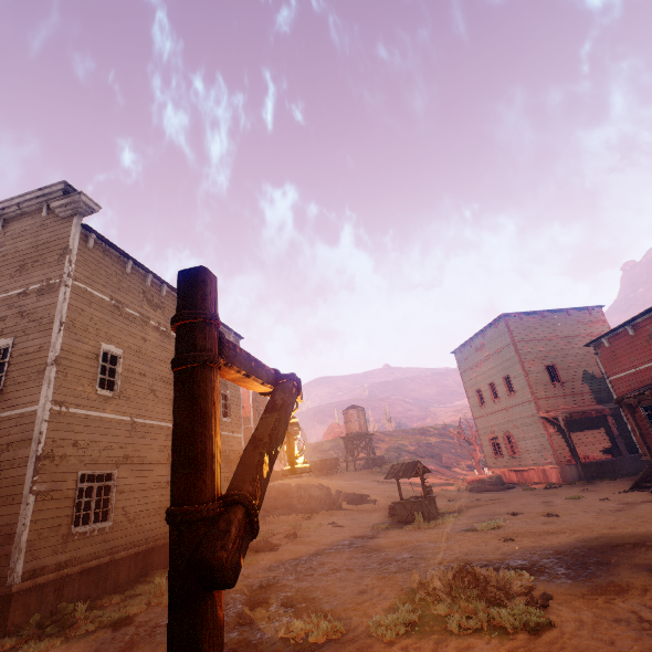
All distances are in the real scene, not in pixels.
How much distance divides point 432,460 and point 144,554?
133 feet

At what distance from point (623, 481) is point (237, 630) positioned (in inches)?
790

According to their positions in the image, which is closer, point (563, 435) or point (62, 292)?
point (62, 292)

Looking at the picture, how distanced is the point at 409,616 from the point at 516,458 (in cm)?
2378

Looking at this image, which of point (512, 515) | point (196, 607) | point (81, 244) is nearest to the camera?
point (196, 607)

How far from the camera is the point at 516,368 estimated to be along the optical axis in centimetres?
2460

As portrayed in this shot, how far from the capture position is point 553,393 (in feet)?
77.0

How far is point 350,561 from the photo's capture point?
10.2 meters

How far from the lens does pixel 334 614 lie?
650cm

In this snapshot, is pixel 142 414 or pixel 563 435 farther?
pixel 563 435

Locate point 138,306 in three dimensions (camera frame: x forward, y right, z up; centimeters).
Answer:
(1401, -745, 76)

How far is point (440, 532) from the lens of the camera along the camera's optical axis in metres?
12.0

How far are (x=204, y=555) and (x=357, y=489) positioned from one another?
84.3 ft

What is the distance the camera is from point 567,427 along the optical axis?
68.0ft

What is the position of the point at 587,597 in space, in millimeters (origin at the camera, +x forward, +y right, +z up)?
(5536, 4036, -4193)

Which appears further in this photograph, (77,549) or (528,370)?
(528,370)

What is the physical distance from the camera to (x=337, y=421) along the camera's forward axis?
66.9 m

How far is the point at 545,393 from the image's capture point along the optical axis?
922 inches

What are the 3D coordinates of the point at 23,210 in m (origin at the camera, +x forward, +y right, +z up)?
(12.61, -10.88, 4.15)

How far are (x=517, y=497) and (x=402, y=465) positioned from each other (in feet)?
20.3

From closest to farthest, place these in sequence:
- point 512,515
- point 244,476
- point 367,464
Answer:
point 244,476 → point 512,515 → point 367,464

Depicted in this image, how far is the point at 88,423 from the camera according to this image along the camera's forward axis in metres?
10.7

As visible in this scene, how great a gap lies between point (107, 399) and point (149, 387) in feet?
6.87
